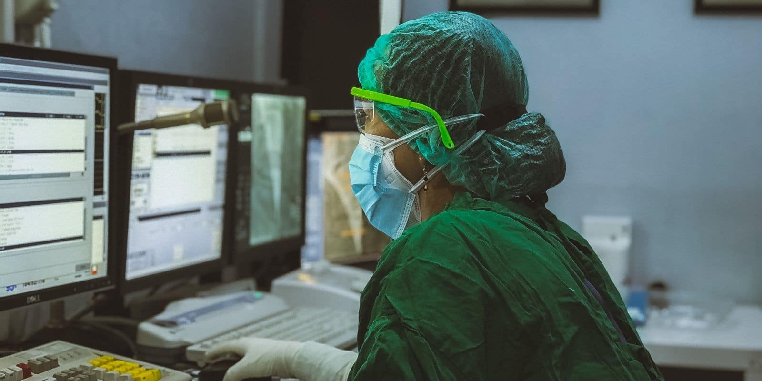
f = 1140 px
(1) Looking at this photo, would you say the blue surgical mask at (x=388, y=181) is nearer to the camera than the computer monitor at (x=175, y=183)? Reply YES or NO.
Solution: YES
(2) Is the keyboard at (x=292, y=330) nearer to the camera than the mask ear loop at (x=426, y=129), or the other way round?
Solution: The mask ear loop
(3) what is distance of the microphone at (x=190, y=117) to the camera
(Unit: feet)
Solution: 5.6 ft
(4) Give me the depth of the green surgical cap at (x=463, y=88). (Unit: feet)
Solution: 4.9 ft
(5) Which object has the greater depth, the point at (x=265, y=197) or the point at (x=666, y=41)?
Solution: The point at (x=666, y=41)
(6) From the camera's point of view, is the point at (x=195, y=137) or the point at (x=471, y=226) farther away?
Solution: The point at (x=195, y=137)
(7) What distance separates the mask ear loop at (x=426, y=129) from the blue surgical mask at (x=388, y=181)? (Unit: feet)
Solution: 0.4 ft
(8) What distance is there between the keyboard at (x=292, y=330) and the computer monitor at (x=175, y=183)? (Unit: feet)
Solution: 1.0 ft
